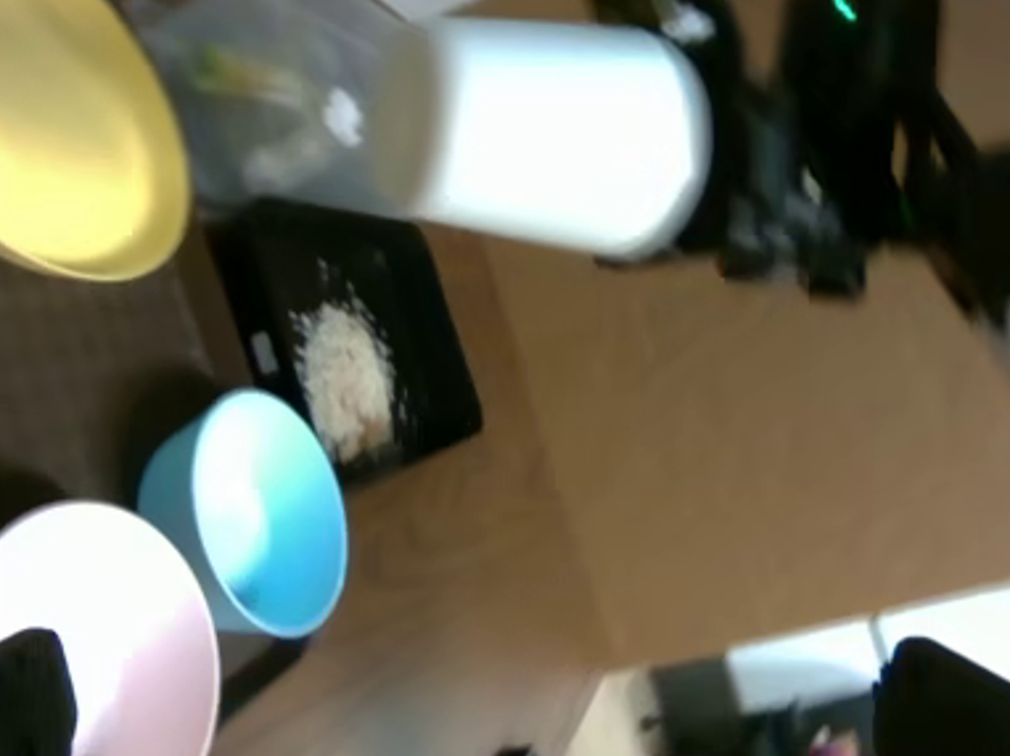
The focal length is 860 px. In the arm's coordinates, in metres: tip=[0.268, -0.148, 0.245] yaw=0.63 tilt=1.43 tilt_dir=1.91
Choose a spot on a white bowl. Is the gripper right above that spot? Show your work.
White bowl: pixel (80, 572)
Going straight down, the gripper lands: left of the picture
Error right in the picture ≈ 0.102 m
Error up in the picture ≈ 0.135 m
Picture right, in the arm's axes = (cos(yaw), sin(yaw)) = (cos(0.63), sin(0.63)) = (0.808, 0.589)
Picture up, in the arm's axes = (-sin(yaw), cos(yaw)) = (-0.589, 0.808)
Move = error right × picture right + error up × picture up = 0.102 × (0.808, 0.589) + 0.135 × (-0.589, 0.808) = (0.003, 0.169) m
Goal = tip + move = (0.268, -0.148) + (0.003, 0.169) = (0.271, 0.021) m
Length of the move = √(0.003² + 0.169²) = 0.169 m
Lined up (within 0.02 m)? 0.169 ≥ 0.02, so no
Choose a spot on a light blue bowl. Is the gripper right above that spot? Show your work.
Light blue bowl: pixel (239, 479)
Going straight down, the gripper lands: left of the picture
Error right in the picture ≈ 0.183 m
Error up in the picture ≈ 0.242 m
Picture right, in the arm's axes = (cos(yaw), sin(yaw)) = (cos(0.63), sin(0.63)) = (0.808, 0.589)
Picture up, in the arm's axes = (-sin(yaw), cos(yaw)) = (-0.589, 0.808)
Move = error right × picture right + error up × picture up = 0.183 × (0.808, 0.589) + 0.242 × (-0.589, 0.808) = (0.005, 0.303) m
Goal = tip + move = (0.268, -0.148) + (0.005, 0.303) = (0.273, 0.155) m
Length of the move = √(0.005² + 0.303²) = 0.303 m
Lined up (within 0.02 m)? 0.303 ≥ 0.02, so no
